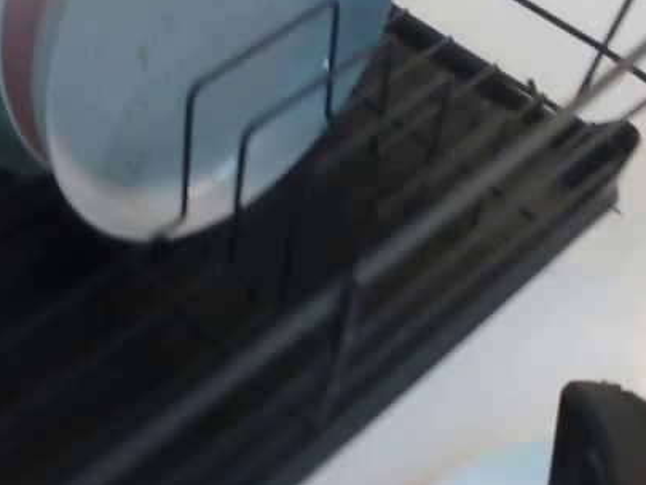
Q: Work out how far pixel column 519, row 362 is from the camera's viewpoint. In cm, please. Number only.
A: 40.8
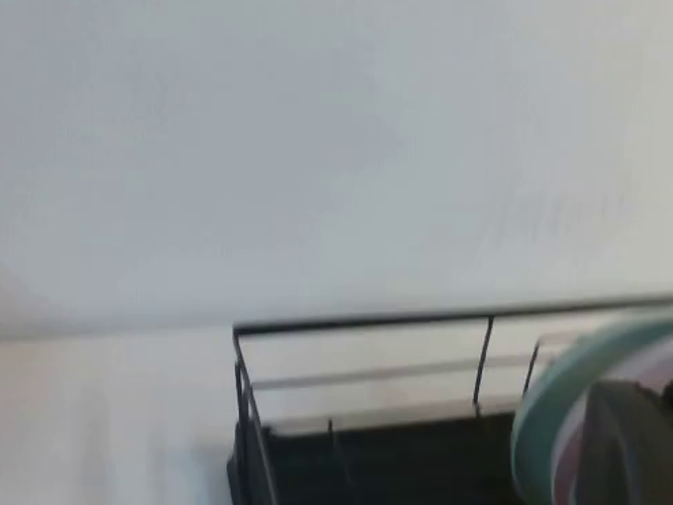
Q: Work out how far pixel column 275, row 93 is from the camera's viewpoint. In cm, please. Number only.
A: 56.3
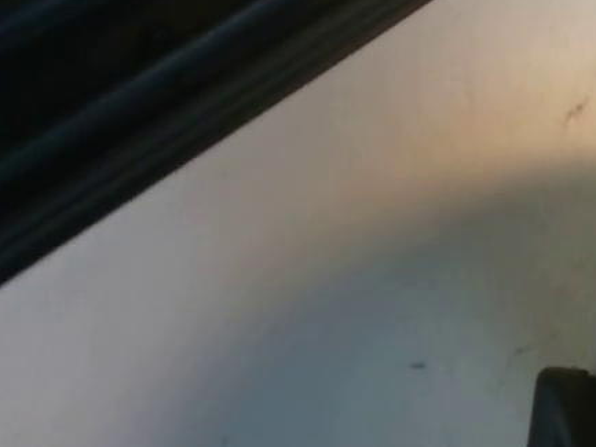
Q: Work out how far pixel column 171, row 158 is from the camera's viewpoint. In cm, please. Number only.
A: 16.1
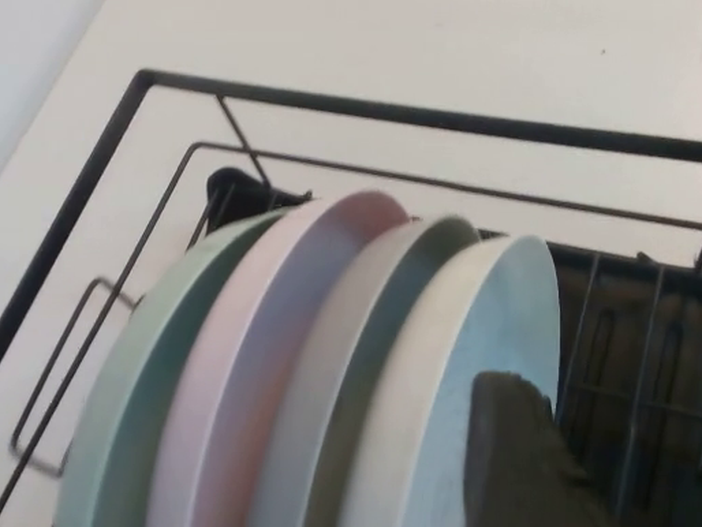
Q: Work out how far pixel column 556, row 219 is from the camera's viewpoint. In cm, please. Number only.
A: 43.9
